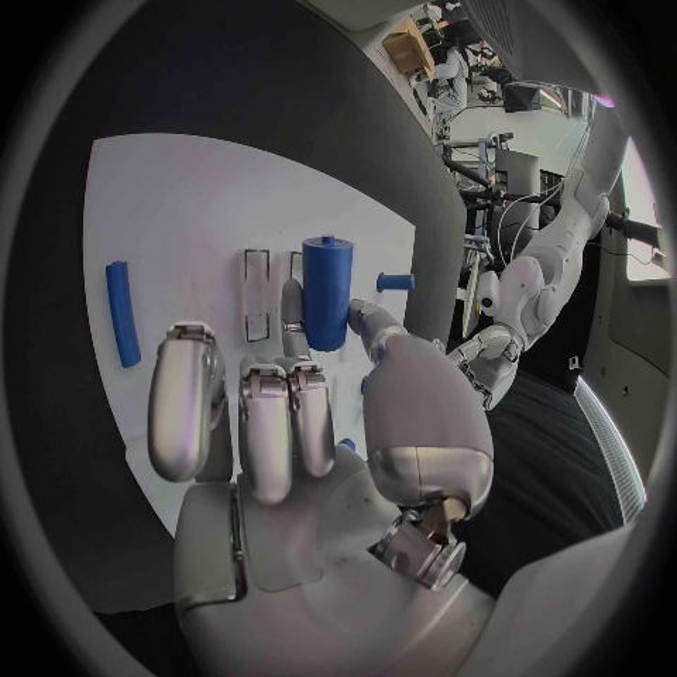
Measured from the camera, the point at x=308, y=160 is 142 mm away.
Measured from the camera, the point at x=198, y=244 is 102 mm away.
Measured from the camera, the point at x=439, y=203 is 348 mm away.
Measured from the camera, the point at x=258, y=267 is 126 mm away.
